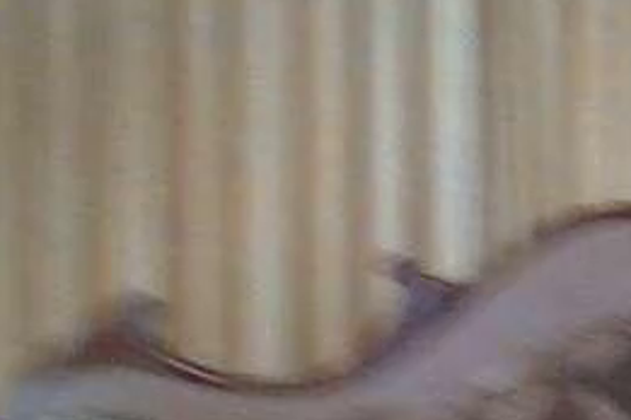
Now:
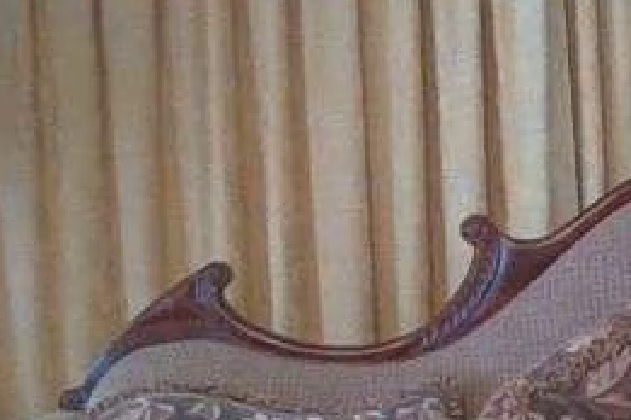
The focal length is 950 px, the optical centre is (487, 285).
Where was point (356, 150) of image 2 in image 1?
[288, 190]
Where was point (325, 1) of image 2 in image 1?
[262, 46]
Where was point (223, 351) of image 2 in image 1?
[149, 381]
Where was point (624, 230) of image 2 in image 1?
[545, 273]
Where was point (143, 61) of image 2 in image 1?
[80, 96]
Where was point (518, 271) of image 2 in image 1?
[442, 310]
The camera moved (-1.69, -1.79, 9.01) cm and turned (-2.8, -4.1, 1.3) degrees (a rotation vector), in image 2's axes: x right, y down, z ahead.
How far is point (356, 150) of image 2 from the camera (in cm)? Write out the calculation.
Same point in image 1: (288, 190)
Lens distortion: small
Corrected for the turn = (288, 190) rotated by (2.8, 4.1, -1.3) degrees = (354, 148)
Parallax in x = 354 - 356 = -2 px, too small to triangulate
Depth ≈ 245.6 cm
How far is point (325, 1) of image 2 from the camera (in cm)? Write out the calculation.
Same point in image 1: (262, 46)
Lens distortion: small
Corrected for the turn = (262, 46) rotated by (2.8, 4.1, -1.3) degrees = (324, 4)
Parallax in y = 4 - 1 = 3 px, too small to triangulate
Depth ≈ 243.9 cm
